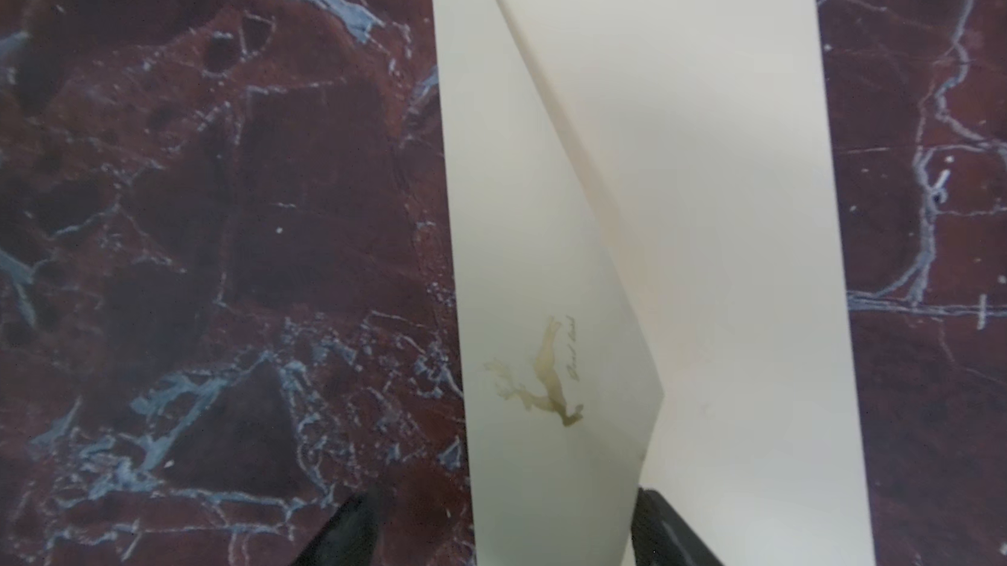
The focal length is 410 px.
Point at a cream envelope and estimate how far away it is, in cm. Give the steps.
Position in the image: (633, 88)
Opposite edges: (459, 320), (844, 287)
Size in pixels = √((844 - 459)² + (320 - 287)²) = 386 px
True size ≈ 10.9 cm
Depth = focal length · true size / size in pixels = 410 · 10.9 / 386 = 11.6 cm
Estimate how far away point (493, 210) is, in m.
0.12
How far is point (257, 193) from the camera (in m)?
0.12
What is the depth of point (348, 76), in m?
0.12
